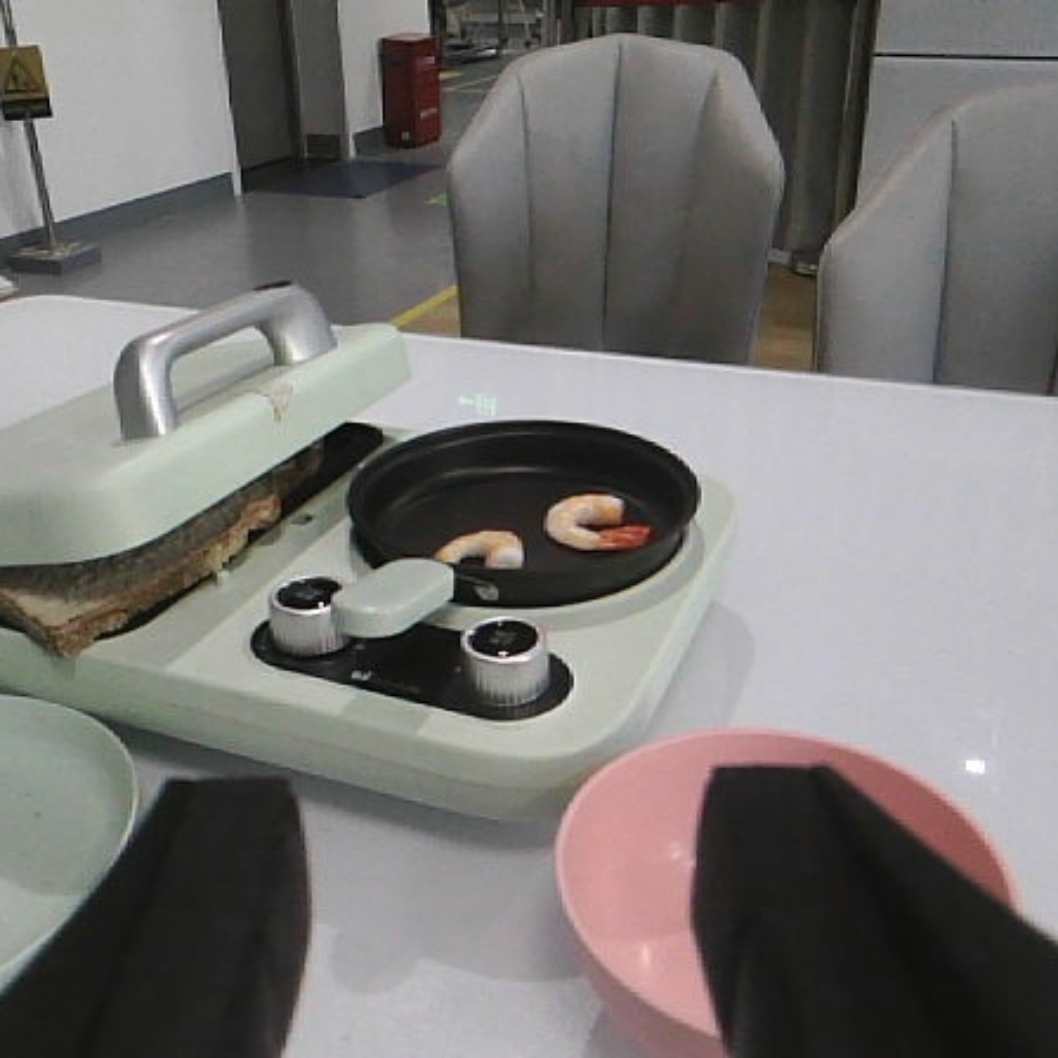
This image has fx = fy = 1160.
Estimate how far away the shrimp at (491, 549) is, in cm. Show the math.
Actual size ≈ 3.9 cm
Endpoints: (440, 549), (523, 549)
Size in the image = 523 - 440 = 83 px
Depth = focal length × actual size / size in the image = 1160 × 3.9 / 83 = 54.5 cm
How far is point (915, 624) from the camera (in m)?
0.574
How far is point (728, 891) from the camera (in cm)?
9.5
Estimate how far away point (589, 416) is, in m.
0.831
